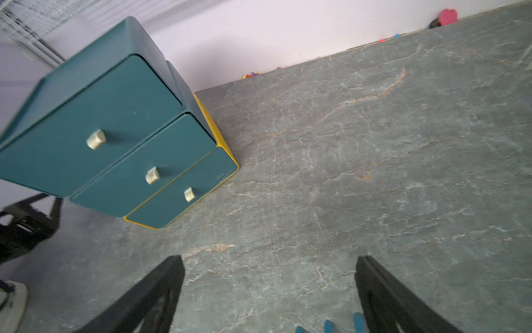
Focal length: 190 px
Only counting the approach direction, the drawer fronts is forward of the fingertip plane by 13.1 centimeters.
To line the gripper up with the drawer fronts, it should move 18.3 centimeters left and 2.7 centimeters up.
